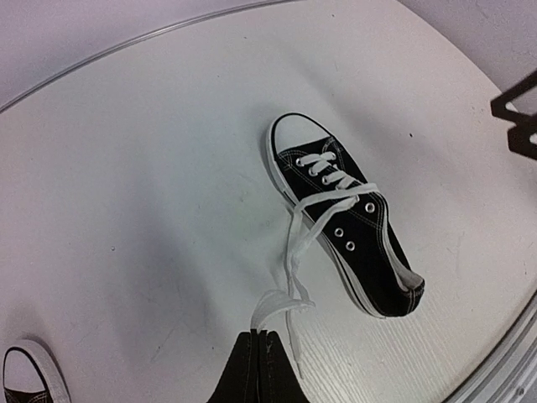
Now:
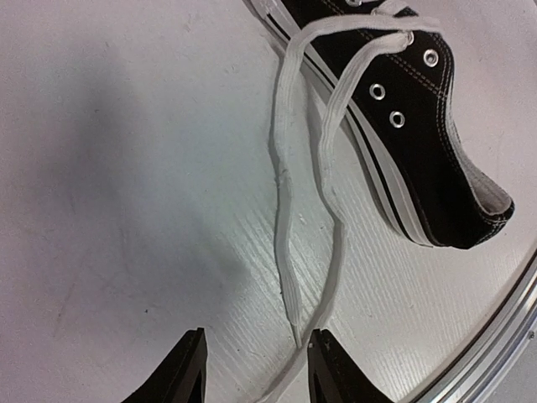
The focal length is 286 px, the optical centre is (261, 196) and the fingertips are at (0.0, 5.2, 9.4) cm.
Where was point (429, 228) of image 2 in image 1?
[377, 306]
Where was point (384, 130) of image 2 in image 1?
[343, 253]
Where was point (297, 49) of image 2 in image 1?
[298, 213]
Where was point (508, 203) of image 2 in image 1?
[419, 282]
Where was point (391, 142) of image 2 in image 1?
[348, 259]
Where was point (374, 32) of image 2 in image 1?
[335, 200]
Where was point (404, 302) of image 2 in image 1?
[375, 358]
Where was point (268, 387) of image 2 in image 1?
out of view
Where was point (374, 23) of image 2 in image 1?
[334, 196]
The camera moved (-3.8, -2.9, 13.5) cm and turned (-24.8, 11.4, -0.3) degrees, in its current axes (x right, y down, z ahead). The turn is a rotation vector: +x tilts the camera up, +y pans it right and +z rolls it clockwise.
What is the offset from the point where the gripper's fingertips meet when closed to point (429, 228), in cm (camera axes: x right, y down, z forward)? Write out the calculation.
In image 1: (377, 306)
Lens distortion: large, but it mostly cancels out here
With the camera's turn undone = (377, 306) rotated by (24.8, -11.4, 0.3) degrees = (309, 175)
Shift in x = 309 - 429 = -120 px
Pixels from centre = 309 - 261 = 48 px
Depth = (focal length * move right - pixels from centre * move ahead) / shift = (286 * (-3.8) - 48 * 13.5) / (-120) = (-1086.8 - 648) / (-120) = -1734.8 / (-120) = 14.5 cm
Right of the camera: about 9.7 cm
Down from the camera: about 1.9 cm
From the fingertips = (right, down, depth) - fingertips = (9.7, 1.9, 14.5) - (0.0, 5.2, 9.4) = (9.7, -3.3, 5.1) cm
Between the fingers? no
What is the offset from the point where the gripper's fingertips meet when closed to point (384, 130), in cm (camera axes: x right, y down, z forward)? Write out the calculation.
In image 1: (343, 253)
Lens distortion: large, but it mostly cancels out here
With the camera's turn undone = (343, 253) rotated by (24.8, -11.4, 0.3) degrees = (284, 127)
Shift in x = 284 - 384 = -100 px
Pixels from centre = 284 - 261 = 23 px
Depth = (focal length * move right - pixels from centre * move ahead) / shift = (286 * (-3.8) - 23 * 13.5) / (-100) = (-1086.8 - 310.5) / (-100) = -1397.3 / (-100) = 14.0 cm
Right of the camera: about 6.6 cm
Down from the camera: about -3.5 cm
From the fingertips = (right, down, depth) - fingertips = (6.6, -3.5, 14.0) - (0.0, 5.2, 9.4) = (6.6, -8.7, 4.6) cm
Between the fingers? no
